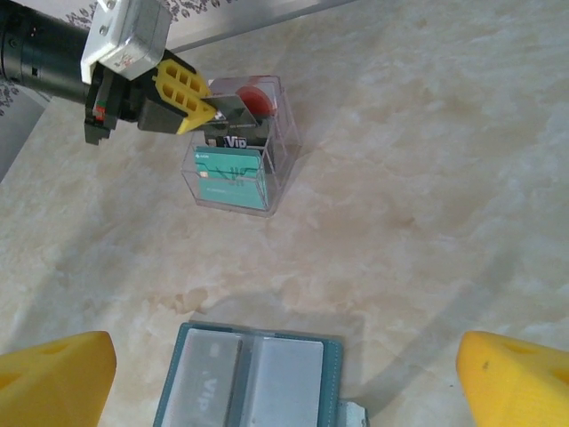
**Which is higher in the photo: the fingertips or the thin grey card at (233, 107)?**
the thin grey card at (233, 107)

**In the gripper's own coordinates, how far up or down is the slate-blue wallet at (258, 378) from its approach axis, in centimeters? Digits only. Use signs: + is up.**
-16.5

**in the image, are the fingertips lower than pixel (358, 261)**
yes

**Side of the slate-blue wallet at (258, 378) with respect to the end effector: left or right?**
left

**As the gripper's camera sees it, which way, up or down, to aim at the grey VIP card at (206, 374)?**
down

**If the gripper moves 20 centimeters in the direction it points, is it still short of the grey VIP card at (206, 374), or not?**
no

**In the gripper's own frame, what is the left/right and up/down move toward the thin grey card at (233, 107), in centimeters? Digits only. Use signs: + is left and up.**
(+4.6, +2.5)

